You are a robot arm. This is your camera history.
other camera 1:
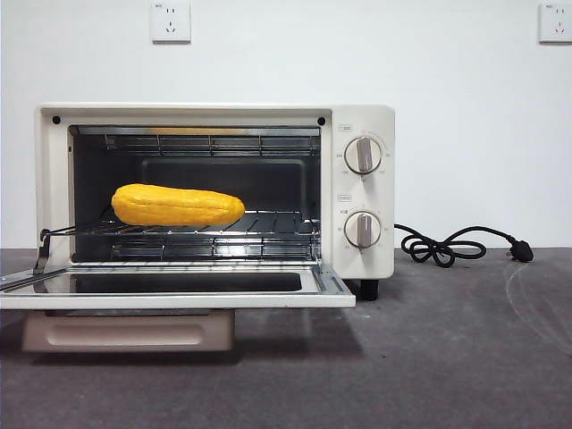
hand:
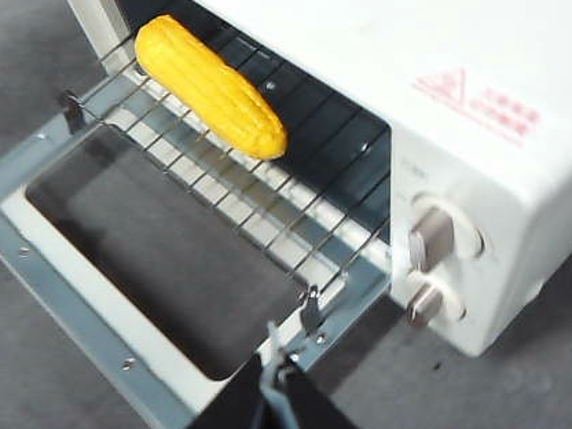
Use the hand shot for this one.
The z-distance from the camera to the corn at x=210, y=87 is 36.9 cm.
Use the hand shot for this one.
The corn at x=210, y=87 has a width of 3.7 cm.
